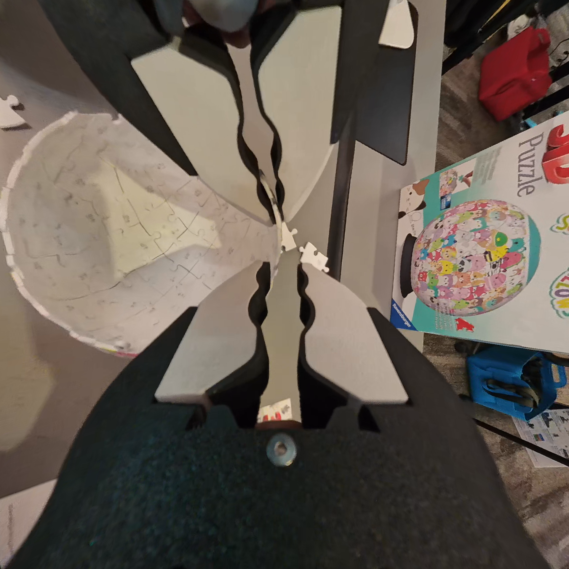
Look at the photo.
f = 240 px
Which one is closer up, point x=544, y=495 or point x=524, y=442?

point x=524, y=442

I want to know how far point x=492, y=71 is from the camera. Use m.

1.69 meters

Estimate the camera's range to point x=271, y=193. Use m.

0.13 meters

